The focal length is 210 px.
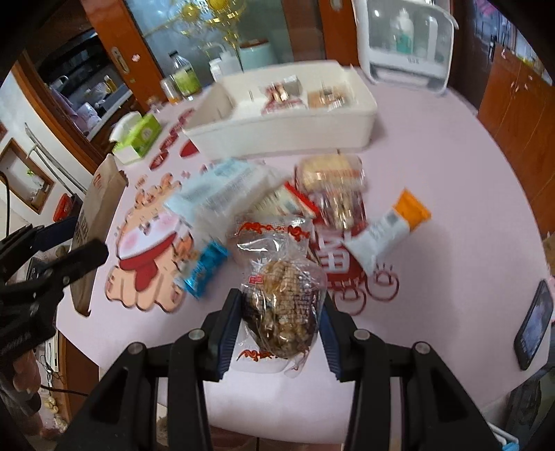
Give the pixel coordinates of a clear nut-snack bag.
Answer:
(281, 295)

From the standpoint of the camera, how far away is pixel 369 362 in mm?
61

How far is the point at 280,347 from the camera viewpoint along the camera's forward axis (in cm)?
9.8

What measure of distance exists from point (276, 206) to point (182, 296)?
0.583ft

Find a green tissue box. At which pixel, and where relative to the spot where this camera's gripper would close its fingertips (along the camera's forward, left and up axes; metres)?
[138,137], offset (0.293, 0.369, 0.304)

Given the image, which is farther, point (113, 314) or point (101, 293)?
point (101, 293)

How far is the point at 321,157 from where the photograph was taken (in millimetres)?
287

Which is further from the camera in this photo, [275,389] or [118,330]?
[118,330]

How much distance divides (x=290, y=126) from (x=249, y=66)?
1.315ft

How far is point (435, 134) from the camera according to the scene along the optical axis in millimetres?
308

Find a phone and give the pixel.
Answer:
(534, 322)

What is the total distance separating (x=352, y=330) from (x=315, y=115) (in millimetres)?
275

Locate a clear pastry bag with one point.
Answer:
[332,183]

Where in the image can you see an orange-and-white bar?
[388,230]

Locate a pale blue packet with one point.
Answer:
(222,187)

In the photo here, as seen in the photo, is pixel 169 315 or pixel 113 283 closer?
pixel 169 315

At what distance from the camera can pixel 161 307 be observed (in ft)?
0.857

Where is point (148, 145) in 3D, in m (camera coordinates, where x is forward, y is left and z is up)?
(0.465, 0.357, 0.259)

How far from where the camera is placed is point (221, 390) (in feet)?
0.656

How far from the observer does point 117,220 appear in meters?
0.369

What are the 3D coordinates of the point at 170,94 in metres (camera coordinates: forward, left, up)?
(0.542, 0.378, 0.506)

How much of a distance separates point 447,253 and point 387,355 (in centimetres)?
24.2

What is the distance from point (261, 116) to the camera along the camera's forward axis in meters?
0.266
